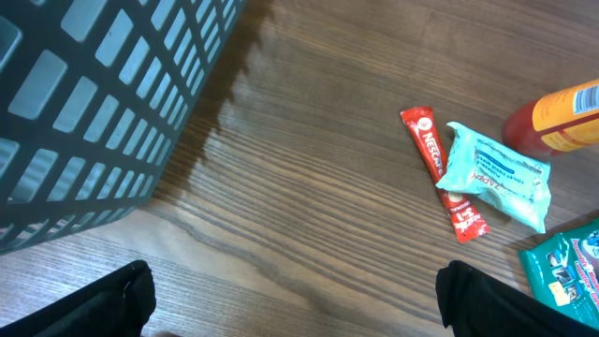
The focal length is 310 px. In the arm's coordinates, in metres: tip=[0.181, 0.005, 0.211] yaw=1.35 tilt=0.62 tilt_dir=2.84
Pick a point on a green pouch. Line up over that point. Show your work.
Green pouch: pixel (560, 263)
Where the gripper would land: (288, 235)
Offset right in the image ~ 0.282 m
Offset up in the image ~ -0.028 m
Image right, in the arm's axes = (cos(yaw), sin(yaw)) = (cos(1.35), sin(1.35)) = (0.219, 0.976)
Image up, in the arm's axes = (-sin(yaw), cos(yaw)) = (-0.976, 0.219)
Move = offset right * image right + offset up * image up = 0.282 * (0.219, 0.976) + (-0.028) * (-0.976, 0.219) = (0.089, 0.269) m
Target = tip + move = (0.181, 0.005) + (0.089, 0.269) = (0.270, 0.274) m
Distance to move = sqrt(0.089**2 + 0.269**2) = 0.283 m
Lined up before the move (within 0.02 m)? 0.283 >= 0.02, so no
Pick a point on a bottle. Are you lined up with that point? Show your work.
Bottle: pixel (552, 126)
Where the gripper would land: (288, 235)
Offset right in the image ~ 0.246 m
Offset up in the image ~ 0.103 m
Image right, in the arm's axes = (cos(yaw), sin(yaw)) = (cos(1.35), sin(1.35)) = (0.219, 0.976)
Image up, in the arm's axes = (-sin(yaw), cos(yaw)) = (-0.976, 0.219)
Move = offset right * image right + offset up * image up = 0.246 * (0.219, 0.976) + 0.103 * (-0.976, 0.219) = (-0.047, 0.263) m
Target = tip + move = (0.181, 0.005) + (-0.047, 0.263) = (0.134, 0.268) m
Distance to move = sqrt((-0.047)**2 + 0.263**2) = 0.267 m
Lined up (within 0.02 m)? 0.267 >= 0.02, so no
